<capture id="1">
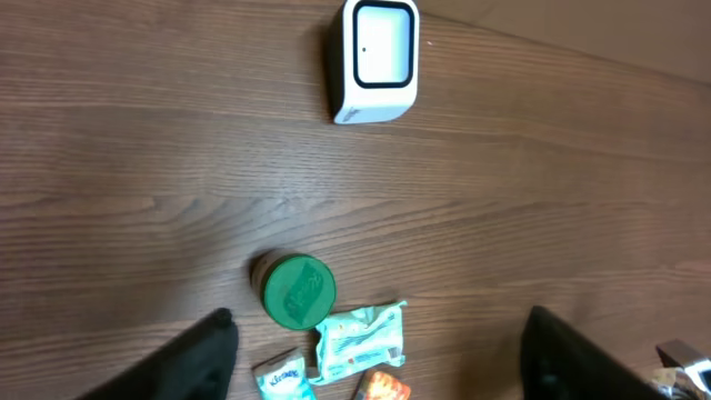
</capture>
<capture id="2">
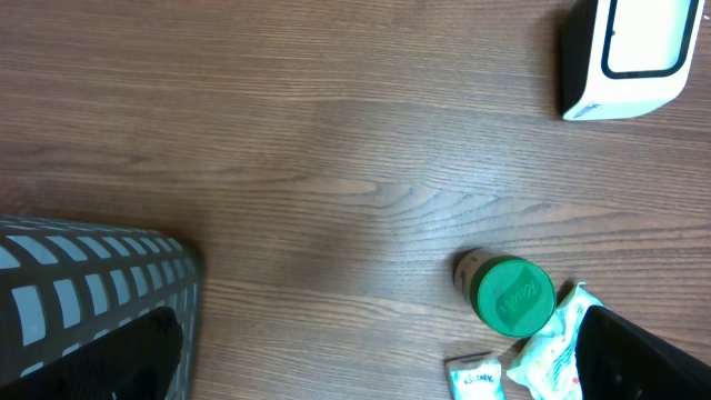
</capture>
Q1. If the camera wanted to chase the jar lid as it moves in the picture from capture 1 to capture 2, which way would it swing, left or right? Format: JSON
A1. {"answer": "right"}

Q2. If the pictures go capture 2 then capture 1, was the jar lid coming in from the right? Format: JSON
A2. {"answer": "yes"}

